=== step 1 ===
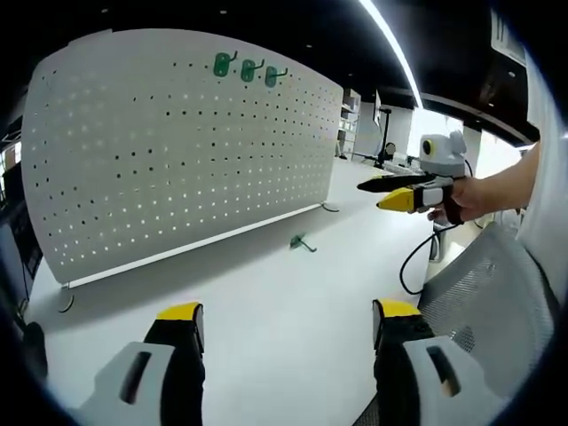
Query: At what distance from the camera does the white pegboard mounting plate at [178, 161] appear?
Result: 23.9 cm
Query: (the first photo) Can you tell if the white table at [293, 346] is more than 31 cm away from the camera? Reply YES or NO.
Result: NO
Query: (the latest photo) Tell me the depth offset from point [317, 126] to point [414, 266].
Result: -10.3 cm
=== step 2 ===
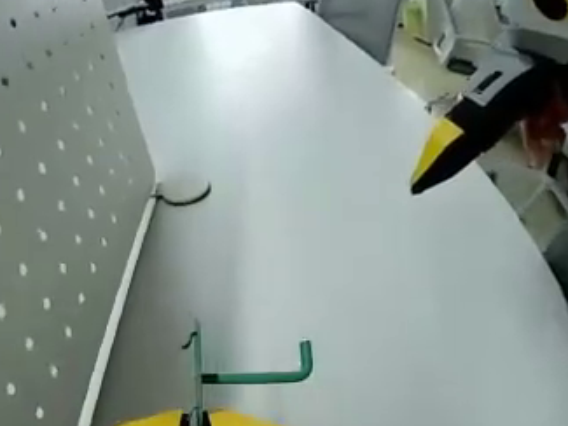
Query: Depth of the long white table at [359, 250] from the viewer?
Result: 29.1 cm
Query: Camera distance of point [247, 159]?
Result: 40.8 cm
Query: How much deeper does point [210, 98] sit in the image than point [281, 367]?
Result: 35.9 cm
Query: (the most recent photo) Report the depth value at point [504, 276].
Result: 26.0 cm
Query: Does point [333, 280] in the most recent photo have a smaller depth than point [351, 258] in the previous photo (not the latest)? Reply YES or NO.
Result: YES
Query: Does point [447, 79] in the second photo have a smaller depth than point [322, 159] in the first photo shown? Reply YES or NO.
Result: NO
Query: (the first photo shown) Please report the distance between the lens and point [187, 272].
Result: 25.8 cm
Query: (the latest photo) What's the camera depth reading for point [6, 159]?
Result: 13.4 cm
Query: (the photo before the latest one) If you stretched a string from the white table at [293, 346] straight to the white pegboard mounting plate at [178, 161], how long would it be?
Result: 29.2 cm
